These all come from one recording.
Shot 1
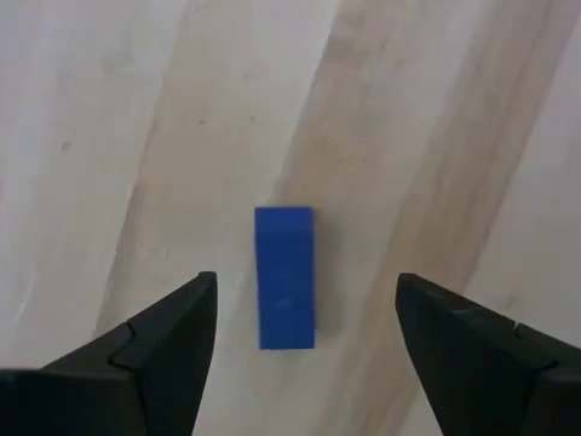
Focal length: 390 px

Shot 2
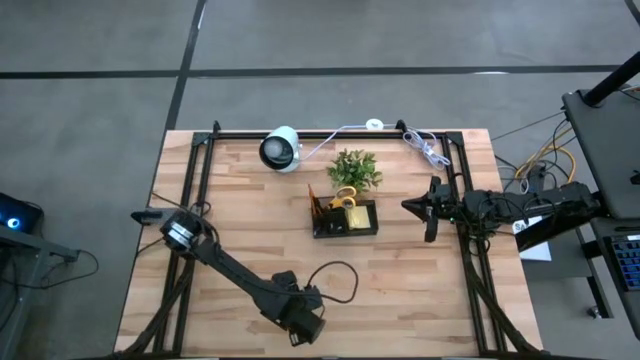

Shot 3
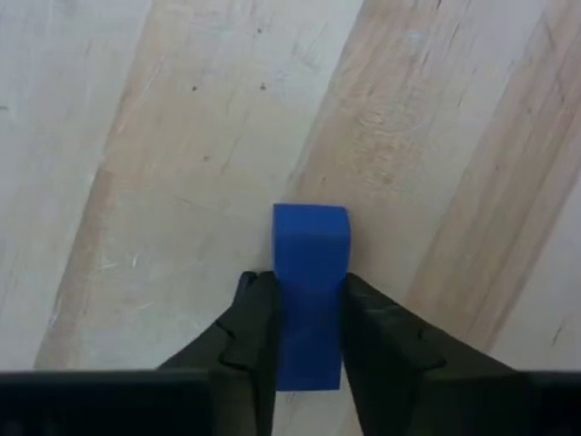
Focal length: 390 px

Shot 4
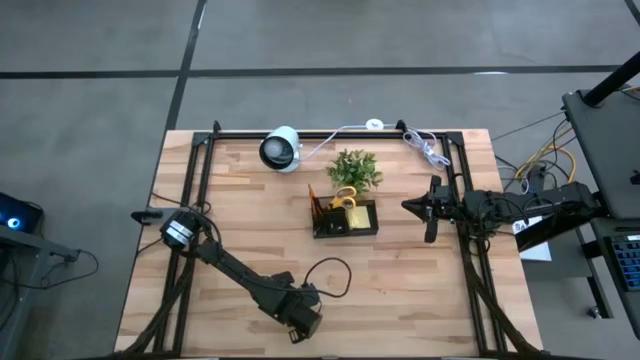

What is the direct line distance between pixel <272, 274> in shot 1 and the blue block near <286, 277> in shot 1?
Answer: 0.5 cm
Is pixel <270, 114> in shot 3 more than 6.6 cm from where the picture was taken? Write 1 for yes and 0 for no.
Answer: 1
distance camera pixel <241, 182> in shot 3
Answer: 9.8 cm
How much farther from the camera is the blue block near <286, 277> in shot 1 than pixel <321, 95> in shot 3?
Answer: 4.7 cm
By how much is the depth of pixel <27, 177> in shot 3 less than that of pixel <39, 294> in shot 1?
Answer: 4.9 cm
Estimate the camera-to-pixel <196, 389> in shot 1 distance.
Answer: 8.6 cm
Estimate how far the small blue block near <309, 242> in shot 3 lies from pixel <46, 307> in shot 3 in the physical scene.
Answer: 7.0 cm
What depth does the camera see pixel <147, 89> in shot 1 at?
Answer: 12.8 cm
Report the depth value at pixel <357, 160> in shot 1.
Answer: 13.9 cm
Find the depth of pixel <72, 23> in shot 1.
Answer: 12.2 cm
